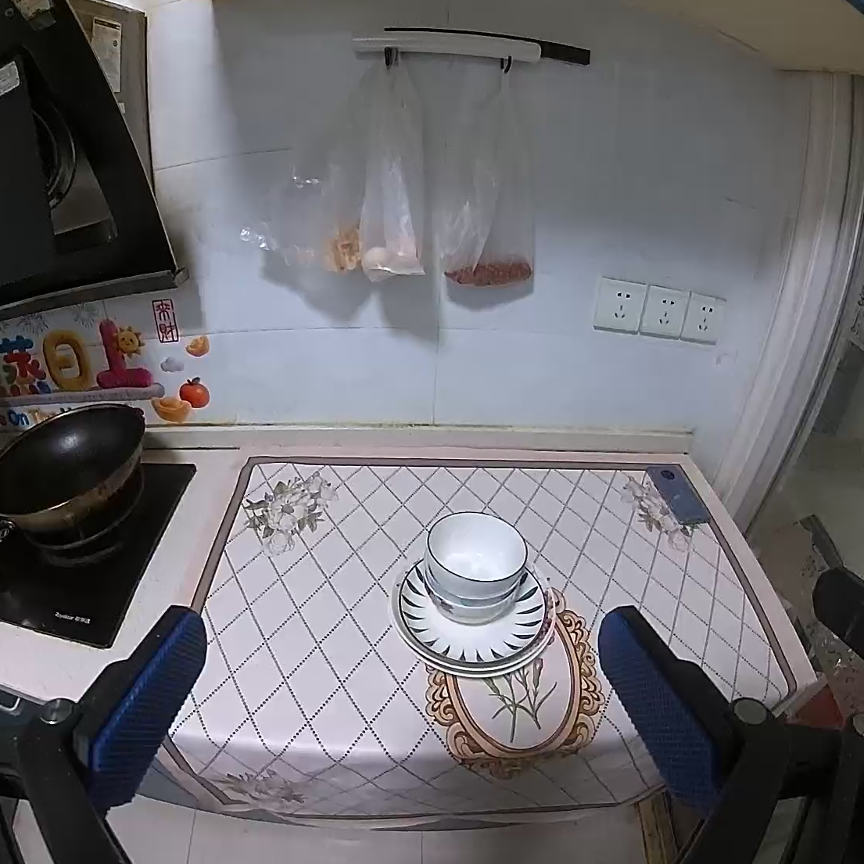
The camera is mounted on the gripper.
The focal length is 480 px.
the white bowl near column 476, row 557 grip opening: 12 cm.
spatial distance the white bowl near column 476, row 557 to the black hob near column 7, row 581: 77 cm.
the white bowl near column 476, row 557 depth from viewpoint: 58 cm.
